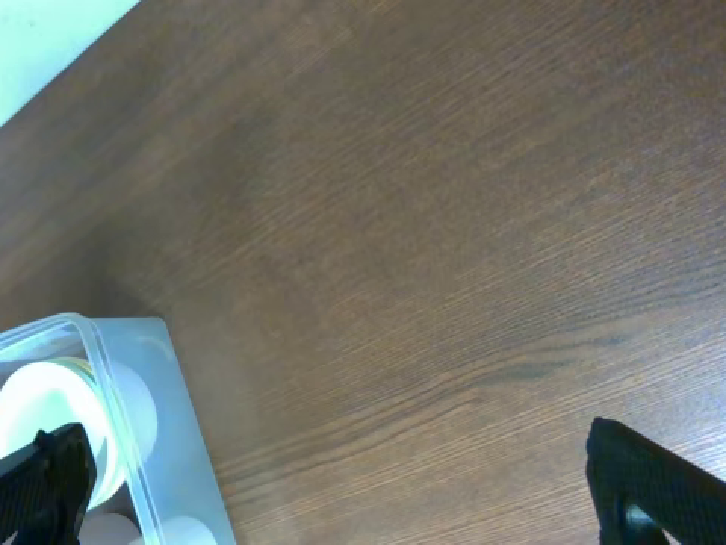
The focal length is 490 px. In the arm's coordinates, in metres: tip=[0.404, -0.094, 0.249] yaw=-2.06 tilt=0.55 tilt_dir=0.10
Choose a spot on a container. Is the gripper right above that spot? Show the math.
Container: at (126, 348)
Going straight down, the gripper lands at: (451, 329)
Gap right in the image ≈ -0.224 m
Gap up in the image ≈ -0.016 m
Image right, in the arm's axes = (cos(yaw), sin(yaw)) = (cos(-2.06), sin(-2.06)) = (-0.470, -0.883)
Image up, in the arm's axes = (-sin(yaw), cos(yaw)) = (0.883, -0.470)
Move = gap right * image right + gap up * image up = -0.224 * (-0.470, -0.883) + (-0.016) * (0.883, -0.470) = (0.091, 0.205) m
New position = tip + move = (0.404, -0.094) + (0.091, 0.205) = (0.495, 0.111) m
Length of the move = sqrt(0.091^2 + 0.205^2) = 0.224 m
Lined up (within 0.02 m)? 0.224 >= 0.02, so no
